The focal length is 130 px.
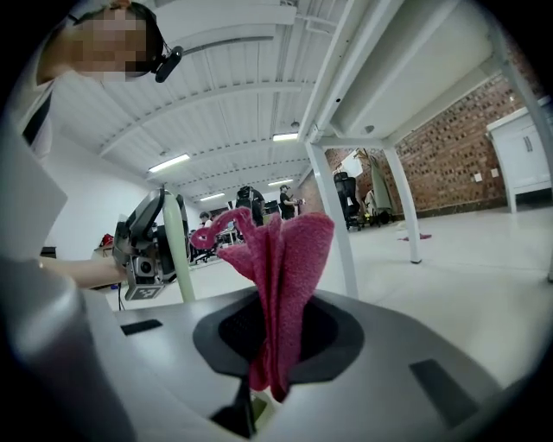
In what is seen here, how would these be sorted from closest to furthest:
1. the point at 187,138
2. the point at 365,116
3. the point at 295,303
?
the point at 295,303 → the point at 365,116 → the point at 187,138

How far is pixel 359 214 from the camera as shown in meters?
2.504

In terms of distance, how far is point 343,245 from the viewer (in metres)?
0.451

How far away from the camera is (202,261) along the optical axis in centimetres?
297.8

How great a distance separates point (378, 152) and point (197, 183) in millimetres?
5890

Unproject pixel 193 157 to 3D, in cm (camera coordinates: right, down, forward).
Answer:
(-247.0, -185.5, 314.1)

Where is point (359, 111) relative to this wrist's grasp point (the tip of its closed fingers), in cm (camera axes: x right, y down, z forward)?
(22.9, -35.7, 15.4)

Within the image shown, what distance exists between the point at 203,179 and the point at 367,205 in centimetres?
536.1

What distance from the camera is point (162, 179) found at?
3498mm

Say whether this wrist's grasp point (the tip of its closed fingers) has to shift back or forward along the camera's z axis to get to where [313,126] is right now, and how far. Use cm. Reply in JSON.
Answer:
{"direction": "forward", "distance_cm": 31.0}

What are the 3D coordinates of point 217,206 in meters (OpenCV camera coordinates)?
(-3.017, -0.722, 5.936)

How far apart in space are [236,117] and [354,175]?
2.843m

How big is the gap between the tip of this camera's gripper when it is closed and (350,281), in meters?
0.472

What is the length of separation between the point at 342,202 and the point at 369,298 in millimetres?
2142

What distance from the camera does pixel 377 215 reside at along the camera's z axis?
1.977 metres

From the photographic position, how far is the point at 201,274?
1.658 metres

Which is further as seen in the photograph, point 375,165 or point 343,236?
point 375,165

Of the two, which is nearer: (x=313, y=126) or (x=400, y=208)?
(x=313, y=126)

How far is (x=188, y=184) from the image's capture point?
446.6 cm

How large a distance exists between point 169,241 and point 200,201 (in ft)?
21.849

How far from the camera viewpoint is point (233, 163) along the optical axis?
416.5 centimetres

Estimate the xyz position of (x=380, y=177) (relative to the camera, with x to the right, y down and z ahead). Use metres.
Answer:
(1.734, -0.761, 1.842)

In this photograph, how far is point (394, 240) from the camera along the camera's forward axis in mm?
1048

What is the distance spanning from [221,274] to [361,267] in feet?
4.956

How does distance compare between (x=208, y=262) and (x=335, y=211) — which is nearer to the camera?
(x=335, y=211)

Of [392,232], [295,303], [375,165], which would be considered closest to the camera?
[295,303]

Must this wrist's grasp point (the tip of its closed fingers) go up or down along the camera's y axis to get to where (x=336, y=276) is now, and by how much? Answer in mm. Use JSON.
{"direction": "down", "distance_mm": 297}
